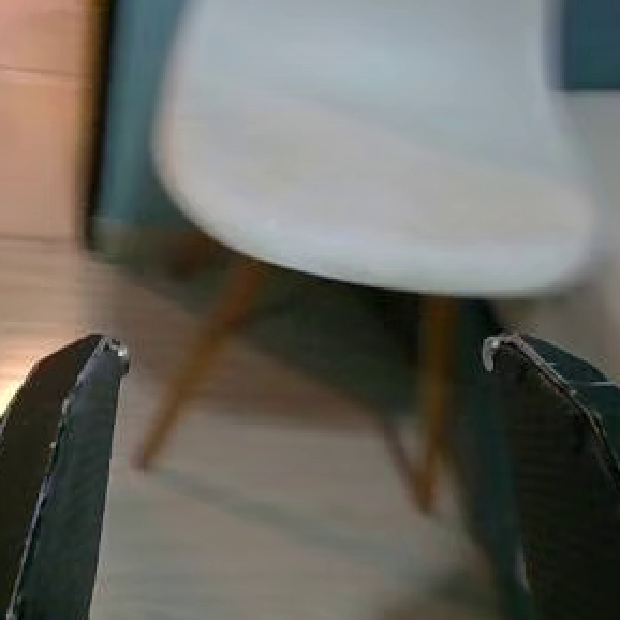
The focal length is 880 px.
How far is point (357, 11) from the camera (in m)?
0.93
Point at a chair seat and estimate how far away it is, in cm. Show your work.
Pixel: (312, 187)
Opposite edges: (160, 167), (595, 218)
Size in the image = √((595 − 160)² + (218 − 167)²) = 438 px
Actual size ≈ 41.4 cm
Depth = focal length × actual size / size in the image = 880 × 41.4 / 438 = 83.2 cm
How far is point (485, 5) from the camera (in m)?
0.93
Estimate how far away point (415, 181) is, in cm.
84.0
